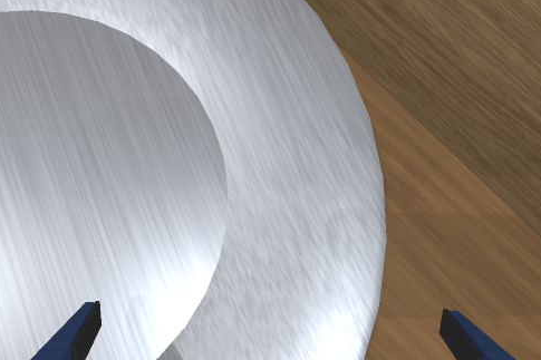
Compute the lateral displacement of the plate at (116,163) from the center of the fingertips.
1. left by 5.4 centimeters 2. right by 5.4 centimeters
1. left by 5.4 centimeters
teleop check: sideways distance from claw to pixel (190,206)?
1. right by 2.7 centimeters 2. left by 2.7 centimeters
2. left by 2.7 centimeters
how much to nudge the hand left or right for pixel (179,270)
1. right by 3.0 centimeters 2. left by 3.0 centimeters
2. left by 3.0 centimeters
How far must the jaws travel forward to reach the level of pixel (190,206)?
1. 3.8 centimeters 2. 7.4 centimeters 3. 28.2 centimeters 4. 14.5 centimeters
1. 3.8 centimeters
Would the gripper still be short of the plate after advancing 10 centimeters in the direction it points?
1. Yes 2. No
2. No
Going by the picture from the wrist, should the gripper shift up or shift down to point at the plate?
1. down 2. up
2. up
